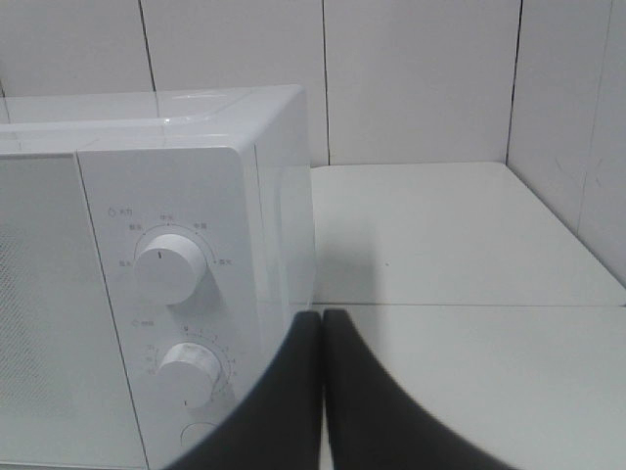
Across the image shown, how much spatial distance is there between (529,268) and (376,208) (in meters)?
0.29

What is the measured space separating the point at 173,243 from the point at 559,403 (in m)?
0.35

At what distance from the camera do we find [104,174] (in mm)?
263

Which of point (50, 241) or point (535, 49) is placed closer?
point (50, 241)

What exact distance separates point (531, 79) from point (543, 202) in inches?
8.28

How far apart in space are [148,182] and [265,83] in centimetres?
71.5

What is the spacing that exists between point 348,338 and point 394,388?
1.9 centimetres

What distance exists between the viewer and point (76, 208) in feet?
0.89

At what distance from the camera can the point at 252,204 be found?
279 millimetres

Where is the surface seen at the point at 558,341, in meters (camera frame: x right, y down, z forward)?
(0.244, 0.123, 0.492)

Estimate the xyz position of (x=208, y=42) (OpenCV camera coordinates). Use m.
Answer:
(-0.194, -0.325, 0.914)

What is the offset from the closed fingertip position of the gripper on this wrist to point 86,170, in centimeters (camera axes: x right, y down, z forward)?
(-12.1, -5.6, 14.3)

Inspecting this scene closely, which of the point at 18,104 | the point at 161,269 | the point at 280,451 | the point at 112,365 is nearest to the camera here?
the point at 280,451

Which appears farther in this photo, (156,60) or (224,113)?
(156,60)

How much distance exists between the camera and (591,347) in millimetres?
482

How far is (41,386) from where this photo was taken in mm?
325

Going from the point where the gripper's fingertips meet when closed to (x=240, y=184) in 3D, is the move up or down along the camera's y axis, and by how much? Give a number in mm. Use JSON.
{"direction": "up", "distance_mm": 49}

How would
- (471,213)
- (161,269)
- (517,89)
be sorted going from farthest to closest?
(517,89), (471,213), (161,269)

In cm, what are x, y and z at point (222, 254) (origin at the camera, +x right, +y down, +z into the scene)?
(-5.1, 2.1, 27.7)

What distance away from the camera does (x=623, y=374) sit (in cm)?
44.3

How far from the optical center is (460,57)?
89.2 centimetres

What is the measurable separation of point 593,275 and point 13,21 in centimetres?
105.6

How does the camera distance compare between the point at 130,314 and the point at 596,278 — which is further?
the point at 596,278

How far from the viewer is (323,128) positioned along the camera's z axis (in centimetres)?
97.1

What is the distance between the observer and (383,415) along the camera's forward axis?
2.87 inches

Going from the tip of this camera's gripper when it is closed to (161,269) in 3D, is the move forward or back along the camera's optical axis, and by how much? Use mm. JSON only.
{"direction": "forward", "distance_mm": 146}

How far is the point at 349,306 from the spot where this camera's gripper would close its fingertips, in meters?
0.45
